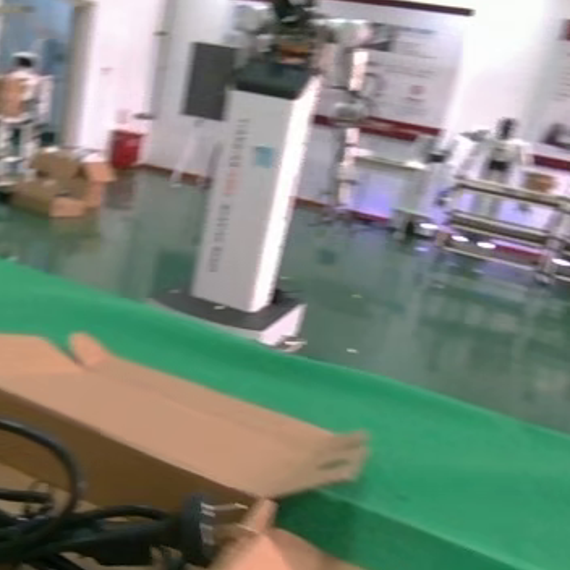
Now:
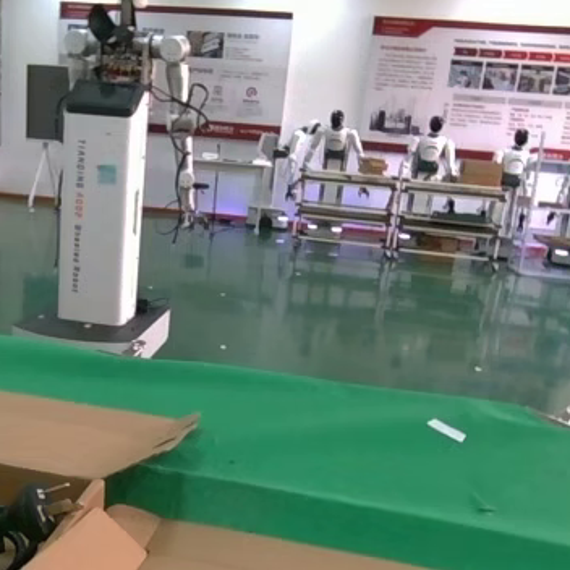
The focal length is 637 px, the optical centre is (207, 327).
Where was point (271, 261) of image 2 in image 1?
[408, 269]
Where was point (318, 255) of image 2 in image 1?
[462, 269]
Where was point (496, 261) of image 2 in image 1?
out of view
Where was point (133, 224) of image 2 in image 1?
[284, 211]
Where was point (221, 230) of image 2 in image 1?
[361, 230]
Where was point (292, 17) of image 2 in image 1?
[473, 14]
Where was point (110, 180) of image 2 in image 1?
[266, 163]
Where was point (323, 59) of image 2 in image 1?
[501, 61]
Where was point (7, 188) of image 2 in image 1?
[155, 161]
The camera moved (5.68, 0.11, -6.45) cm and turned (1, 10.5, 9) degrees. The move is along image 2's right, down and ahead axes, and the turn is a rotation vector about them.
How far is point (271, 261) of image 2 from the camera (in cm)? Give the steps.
Match in image 1: (408, 269)
Lens distortion: small
Corrected for the turn = (408, 269) rotated by (-1, -10.5, -9) degrees = (276, 262)
Parallax in x = 276 - 271 = 5 px, too small to triangulate
Depth: about 542.0 cm
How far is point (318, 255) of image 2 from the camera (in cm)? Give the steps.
Match in image 1: (462, 269)
Lens distortion: small
Corrected for the turn = (462, 269) rotated by (-1, -10.5, -9) degrees = (324, 255)
Parallax in x = 324 - 318 = 6 px, too small to triangulate
Depth: about 576.7 cm
